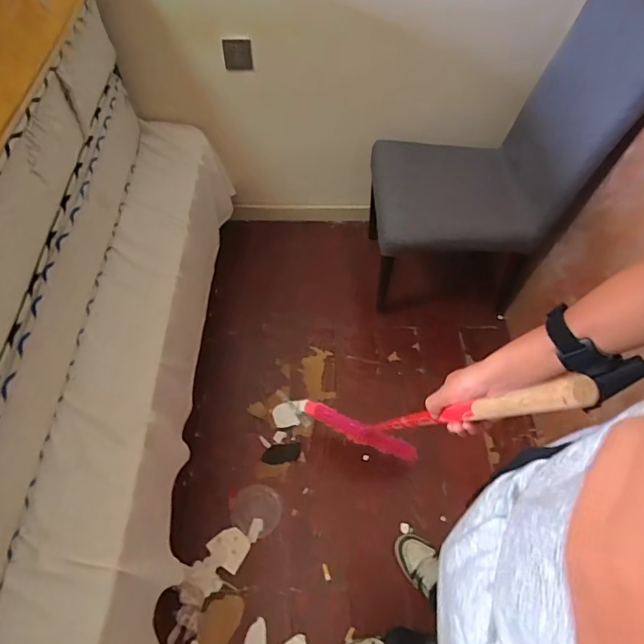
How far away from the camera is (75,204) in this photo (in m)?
1.075

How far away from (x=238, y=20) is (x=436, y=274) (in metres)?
1.170

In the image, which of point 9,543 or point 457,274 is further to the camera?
point 457,274

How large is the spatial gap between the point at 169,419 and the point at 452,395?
0.758 meters

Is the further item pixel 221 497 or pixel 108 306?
pixel 221 497

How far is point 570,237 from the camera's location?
1339mm

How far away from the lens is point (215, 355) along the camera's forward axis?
1550 millimetres

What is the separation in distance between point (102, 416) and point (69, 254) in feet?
1.399

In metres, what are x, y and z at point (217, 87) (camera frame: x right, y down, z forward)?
(-0.355, -0.797, 1.549)

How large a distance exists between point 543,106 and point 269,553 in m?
1.451

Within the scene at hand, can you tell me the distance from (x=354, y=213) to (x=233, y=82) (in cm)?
70.7

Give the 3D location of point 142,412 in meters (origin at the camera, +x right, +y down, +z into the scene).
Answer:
(-0.394, 0.198, 1.001)

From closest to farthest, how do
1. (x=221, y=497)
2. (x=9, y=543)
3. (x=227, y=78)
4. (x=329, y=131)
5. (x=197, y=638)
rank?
(x=9, y=543) < (x=197, y=638) < (x=221, y=497) < (x=227, y=78) < (x=329, y=131)

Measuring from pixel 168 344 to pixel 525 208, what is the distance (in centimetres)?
109.9

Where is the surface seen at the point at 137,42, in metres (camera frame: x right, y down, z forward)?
(-0.574, -0.871, 1.422)

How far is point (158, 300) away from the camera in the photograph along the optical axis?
3.898 feet

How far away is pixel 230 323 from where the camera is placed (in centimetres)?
162.6

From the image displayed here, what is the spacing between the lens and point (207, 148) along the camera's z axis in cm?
160.6

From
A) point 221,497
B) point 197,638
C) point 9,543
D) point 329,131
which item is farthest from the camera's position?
point 329,131

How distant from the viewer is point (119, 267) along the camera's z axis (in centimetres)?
122.7

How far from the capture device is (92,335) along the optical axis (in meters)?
1.095

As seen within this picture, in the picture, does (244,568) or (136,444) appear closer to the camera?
(136,444)

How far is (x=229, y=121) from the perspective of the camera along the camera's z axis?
165.6 cm
